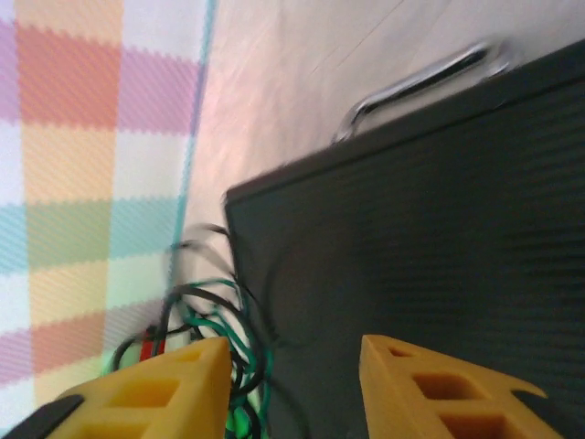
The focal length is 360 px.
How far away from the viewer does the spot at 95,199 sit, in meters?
0.427 m.

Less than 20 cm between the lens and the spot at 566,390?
Yes

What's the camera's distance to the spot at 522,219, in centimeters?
About 13.3 cm from the camera.

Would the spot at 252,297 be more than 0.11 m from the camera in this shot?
Yes

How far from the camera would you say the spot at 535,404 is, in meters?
I'd say 0.059 m.

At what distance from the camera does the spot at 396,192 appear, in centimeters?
It's about 17.0 cm away.

